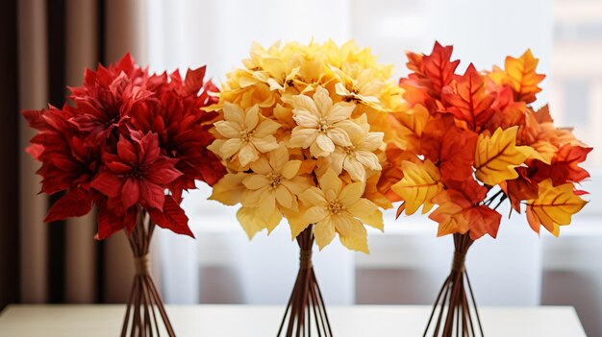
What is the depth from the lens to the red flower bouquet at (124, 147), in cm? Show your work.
Edge pixels: (22, 114), (215, 114)
True span across the line of sight: about 23.1 cm
Span in pixels = 215 - 22 = 193 px
Focal length: about 640 px
Distance = focal length * true span / span in pixels = 640 * 23.1 / 193 = 76.6 cm
